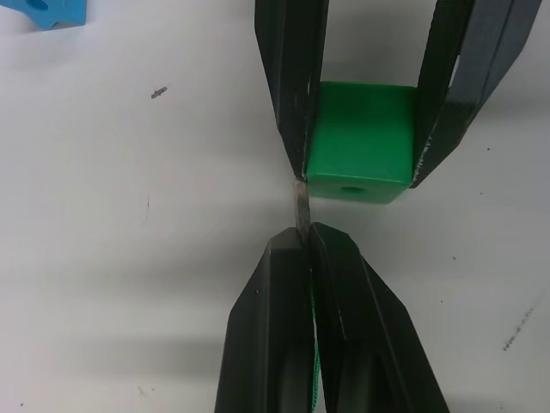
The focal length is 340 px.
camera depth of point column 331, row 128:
3.7 inches
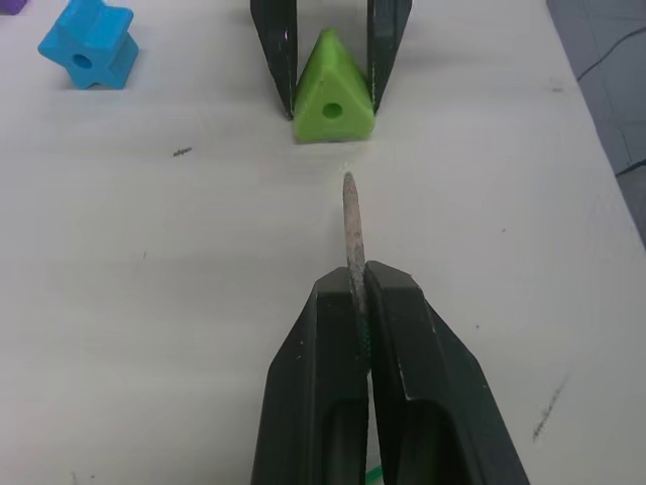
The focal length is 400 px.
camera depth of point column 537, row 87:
6.6 inches
